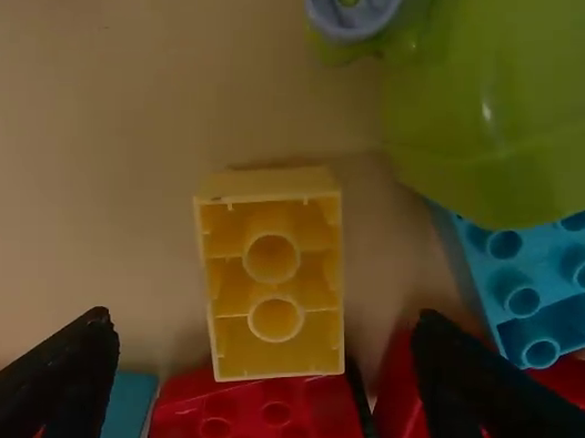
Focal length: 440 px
The separation between the fingertips and the red block near 293,407 measures 31 mm.
Before approaching the hollow-bottomed yellow block near 269,224, the arm must first move 2 mm to the right and 19 mm up.
In the gripper's forward direction, the gap from the tips to the hollow-bottomed yellow block near 269,224 measures 14 mm.
